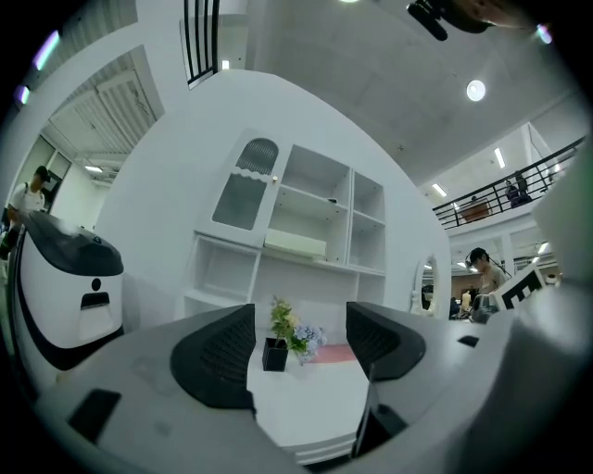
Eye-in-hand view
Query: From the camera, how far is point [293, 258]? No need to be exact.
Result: 67 cm
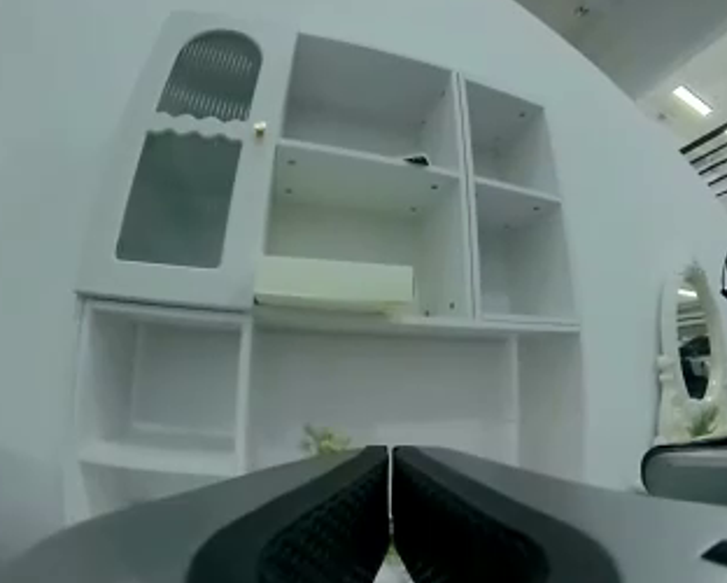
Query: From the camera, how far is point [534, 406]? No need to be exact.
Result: 82 cm
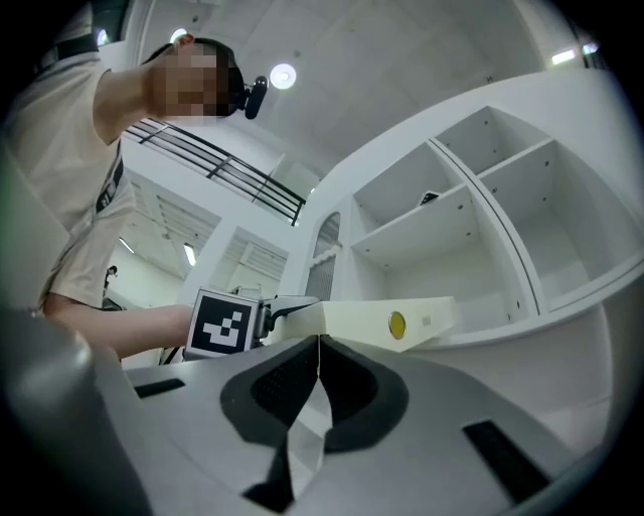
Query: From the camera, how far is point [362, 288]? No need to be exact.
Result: 48 cm
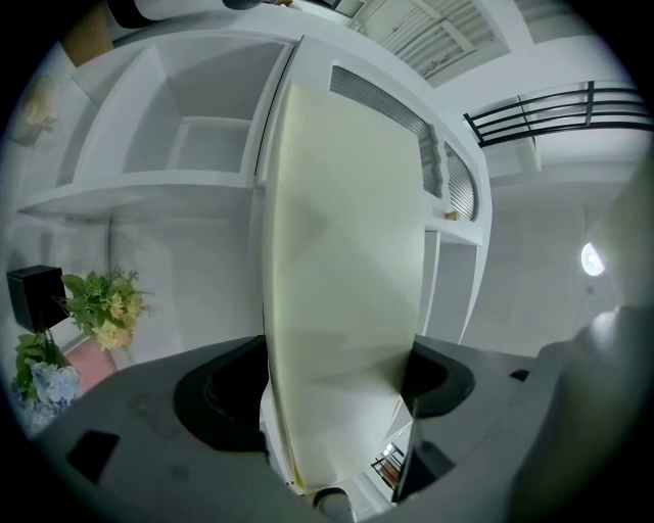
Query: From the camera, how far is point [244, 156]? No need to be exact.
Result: 12 cm
